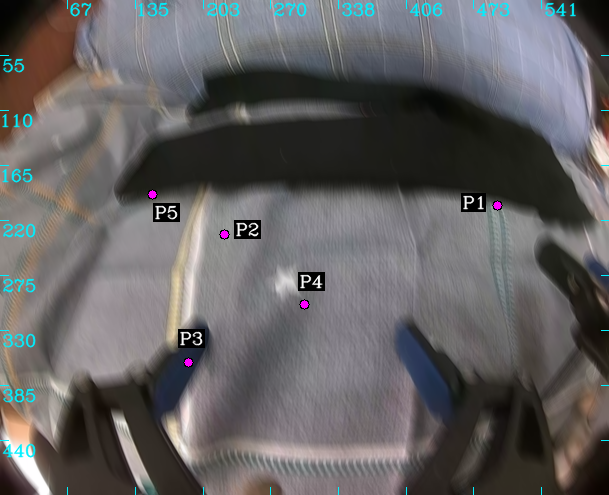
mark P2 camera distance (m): 0.149
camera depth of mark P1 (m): 0.144
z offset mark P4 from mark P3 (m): 0.039
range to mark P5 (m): 0.172
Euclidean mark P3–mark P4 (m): 0.066
